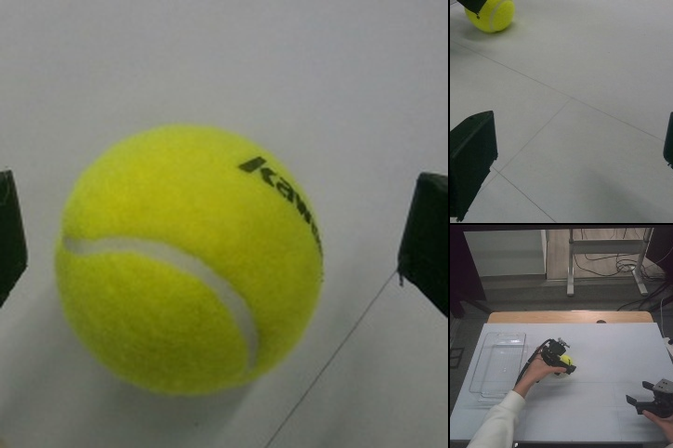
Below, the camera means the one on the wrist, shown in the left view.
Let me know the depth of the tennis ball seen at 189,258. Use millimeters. 73 mm
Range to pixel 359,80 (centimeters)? 16.5 cm
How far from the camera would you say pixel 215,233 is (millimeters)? 74 mm
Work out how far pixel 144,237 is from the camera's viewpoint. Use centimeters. 7.3 cm
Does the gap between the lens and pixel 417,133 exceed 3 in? yep
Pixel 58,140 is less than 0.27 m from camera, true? yep
